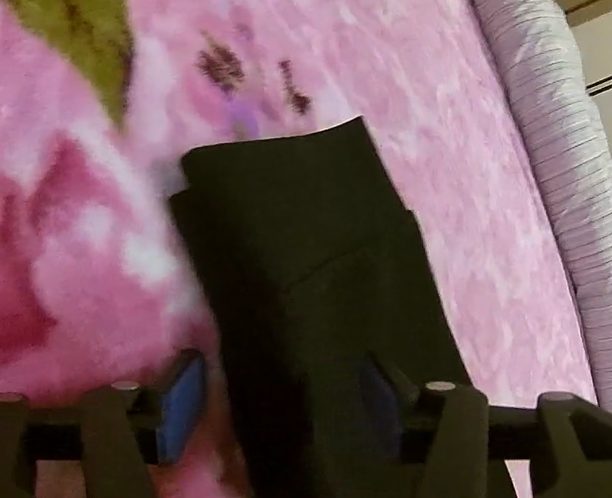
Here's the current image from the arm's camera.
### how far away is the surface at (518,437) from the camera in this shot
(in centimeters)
Roughly 9.1 cm

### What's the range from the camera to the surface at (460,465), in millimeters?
Roughly 73 mm

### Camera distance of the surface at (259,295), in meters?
Roughly 0.165 m

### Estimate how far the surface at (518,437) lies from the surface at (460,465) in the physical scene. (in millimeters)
Roughly 25 mm

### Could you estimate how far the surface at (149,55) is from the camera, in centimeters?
Roughly 16.8 cm

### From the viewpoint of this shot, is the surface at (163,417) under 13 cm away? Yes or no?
Yes

